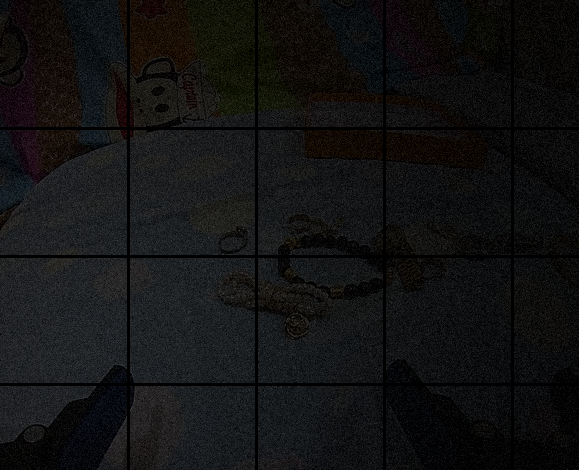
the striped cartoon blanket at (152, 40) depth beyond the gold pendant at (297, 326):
33 cm
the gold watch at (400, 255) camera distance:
20 cm
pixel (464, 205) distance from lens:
25 cm
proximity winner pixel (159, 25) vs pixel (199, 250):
pixel (199, 250)
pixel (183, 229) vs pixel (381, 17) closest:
pixel (183, 229)
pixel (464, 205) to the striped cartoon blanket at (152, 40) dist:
58 cm
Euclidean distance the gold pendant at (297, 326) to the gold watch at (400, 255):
8 cm
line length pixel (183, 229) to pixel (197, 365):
13 cm
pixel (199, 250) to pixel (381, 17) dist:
74 cm
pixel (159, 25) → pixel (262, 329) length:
62 cm
